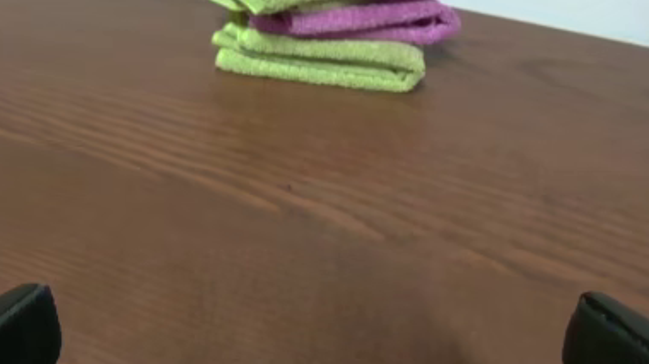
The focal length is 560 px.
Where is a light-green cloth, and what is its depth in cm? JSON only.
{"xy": [369, 65], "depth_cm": 42.7}
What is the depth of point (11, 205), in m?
0.307
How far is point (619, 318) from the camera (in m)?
0.081
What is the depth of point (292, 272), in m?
0.287
